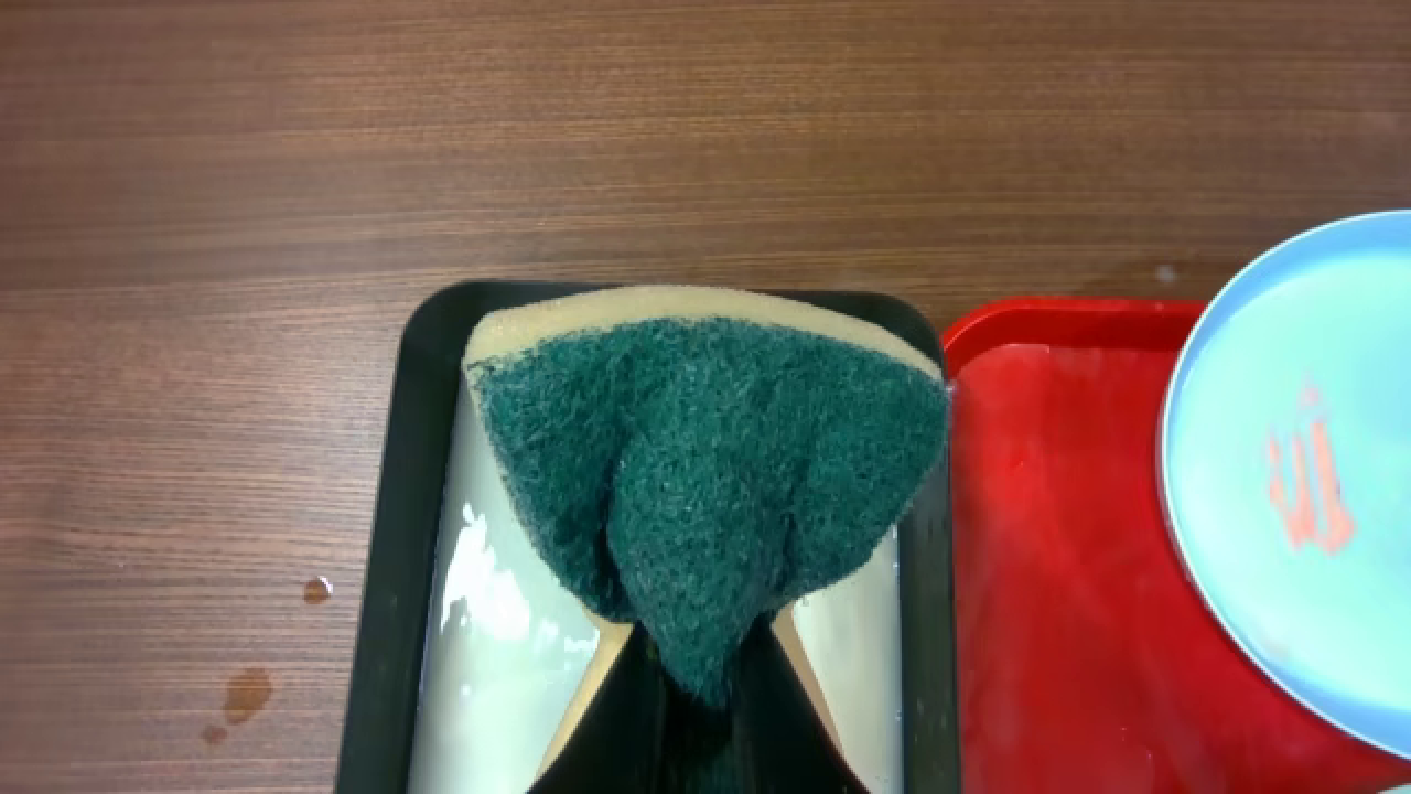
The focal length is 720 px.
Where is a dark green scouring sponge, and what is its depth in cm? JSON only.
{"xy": [713, 420], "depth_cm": 7.6}
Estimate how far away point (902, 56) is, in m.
0.32
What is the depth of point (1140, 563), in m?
0.26
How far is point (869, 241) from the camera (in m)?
0.30
